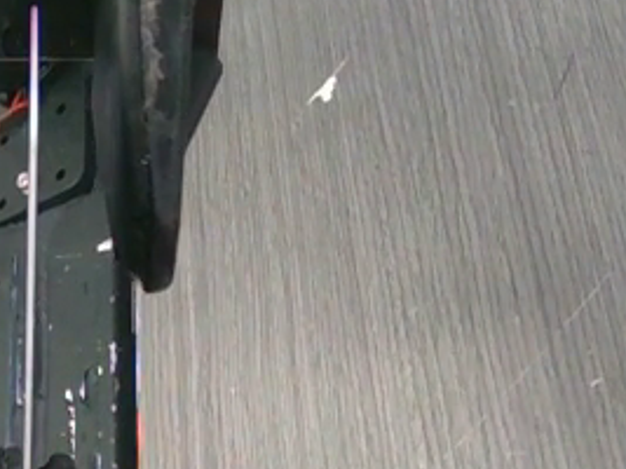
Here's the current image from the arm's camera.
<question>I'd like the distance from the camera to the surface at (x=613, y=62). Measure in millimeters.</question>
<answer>Approximately 377 mm</answer>
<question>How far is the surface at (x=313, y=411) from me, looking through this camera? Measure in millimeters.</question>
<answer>Approximately 375 mm</answer>
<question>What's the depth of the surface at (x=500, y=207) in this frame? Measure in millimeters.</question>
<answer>Approximately 374 mm</answer>
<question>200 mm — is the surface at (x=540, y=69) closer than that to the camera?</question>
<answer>No</answer>
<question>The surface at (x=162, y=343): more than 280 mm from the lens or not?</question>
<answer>Yes</answer>
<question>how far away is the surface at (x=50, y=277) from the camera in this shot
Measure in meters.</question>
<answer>Approximately 0.475 m</answer>
